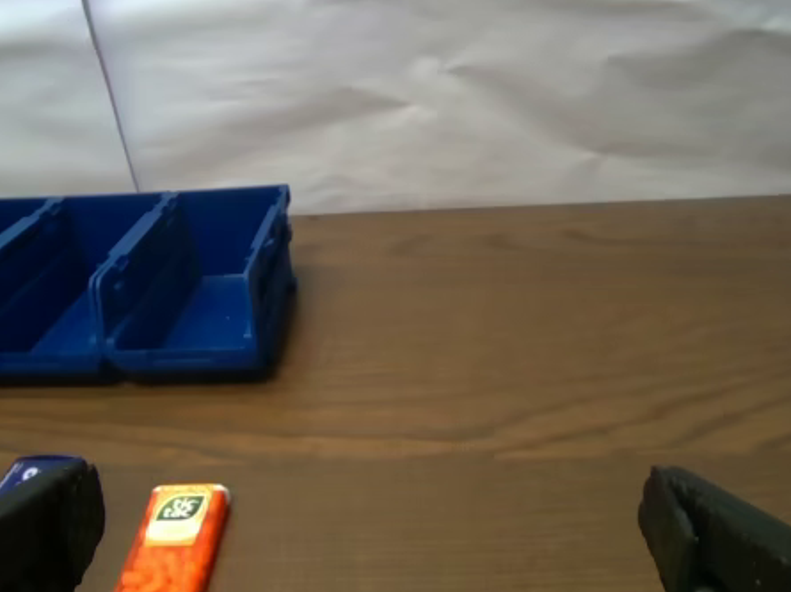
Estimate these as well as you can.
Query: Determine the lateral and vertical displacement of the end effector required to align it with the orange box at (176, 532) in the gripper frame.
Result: It's 0.095 m left and 0.152 m down in the gripper's frame.
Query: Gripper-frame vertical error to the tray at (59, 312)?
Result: The gripper's vertical error to the tray at (59, 312), expressed in its own frame, is 0.162 m down.
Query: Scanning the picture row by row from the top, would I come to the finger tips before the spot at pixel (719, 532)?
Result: Yes.
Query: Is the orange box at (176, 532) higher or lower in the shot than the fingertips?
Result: The orange box at (176, 532) is lower in the shot.
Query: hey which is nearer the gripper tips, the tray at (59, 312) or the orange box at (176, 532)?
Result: Should be the orange box.
